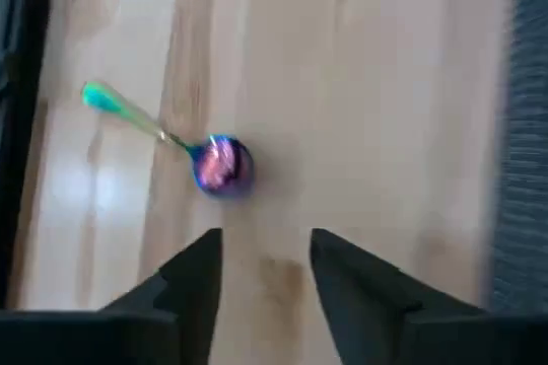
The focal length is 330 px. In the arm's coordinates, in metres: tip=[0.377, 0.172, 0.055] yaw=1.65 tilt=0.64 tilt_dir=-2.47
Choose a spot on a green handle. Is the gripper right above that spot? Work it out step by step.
Green handle: at (134, 116)
Going straight down, the gripper lands at: (300, 242)
Gap right in the image ≈ -0.095 m
Gap up in the image ≈ 0.074 m
Image right, in the arm's axes = (cos(yaw), sin(yaw)) = (cos(1.65), sin(1.65)) = (-0.079, 0.997)
Image up, in the arm's axes = (-sin(yaw), cos(yaw)) = (-0.997, -0.079)
Move = gap right × image right + gap up × image up = -0.095 × (-0.079, 0.997) + 0.074 × (-0.997, -0.079) = (-0.066, -0.101) m
Target = tip + move = (0.377, 0.172) + (-0.066, -0.101) = (0.311, 0.071) m
Distance to move = √((-0.066)² + (-0.101)²) = 0.121 m
Lined up (within 0.02 m)? 0.121 ≥ 0.02, so no
